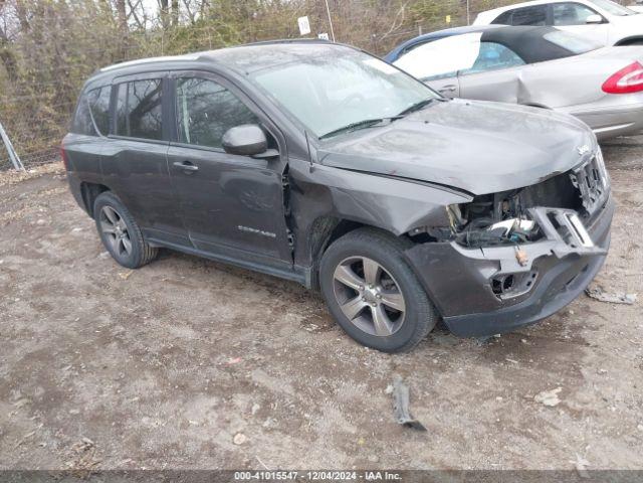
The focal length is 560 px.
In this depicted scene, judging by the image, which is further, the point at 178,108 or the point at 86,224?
the point at 86,224

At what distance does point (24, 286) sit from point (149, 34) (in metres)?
7.56

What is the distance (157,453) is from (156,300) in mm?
1909

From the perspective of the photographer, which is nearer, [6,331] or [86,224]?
[6,331]

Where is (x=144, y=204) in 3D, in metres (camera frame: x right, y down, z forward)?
(-1.48, -0.31, 4.64)

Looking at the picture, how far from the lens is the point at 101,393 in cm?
349

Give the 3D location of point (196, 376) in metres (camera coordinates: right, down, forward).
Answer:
(-0.79, 0.86, 3.52)

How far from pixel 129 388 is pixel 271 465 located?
1.23 meters

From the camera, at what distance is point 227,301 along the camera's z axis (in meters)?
4.45

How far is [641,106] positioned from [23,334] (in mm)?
5935

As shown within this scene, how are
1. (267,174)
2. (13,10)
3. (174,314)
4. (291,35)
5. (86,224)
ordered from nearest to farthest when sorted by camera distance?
(267,174), (174,314), (86,224), (13,10), (291,35)

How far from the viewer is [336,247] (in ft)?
11.0

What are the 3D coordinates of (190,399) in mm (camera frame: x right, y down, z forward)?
(-782, 943, 3312)

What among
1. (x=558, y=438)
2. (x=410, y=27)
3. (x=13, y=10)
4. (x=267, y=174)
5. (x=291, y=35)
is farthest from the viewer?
(x=410, y=27)

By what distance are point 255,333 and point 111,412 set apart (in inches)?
41.9

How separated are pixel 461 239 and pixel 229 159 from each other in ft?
5.50

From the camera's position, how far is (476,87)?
20.0 ft

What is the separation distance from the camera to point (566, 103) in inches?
222

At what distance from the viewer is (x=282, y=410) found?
3129 millimetres

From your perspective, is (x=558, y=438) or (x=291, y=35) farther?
(x=291, y=35)

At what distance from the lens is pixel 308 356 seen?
140 inches

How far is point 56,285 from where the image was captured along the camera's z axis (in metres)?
5.23

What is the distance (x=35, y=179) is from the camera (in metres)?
9.26
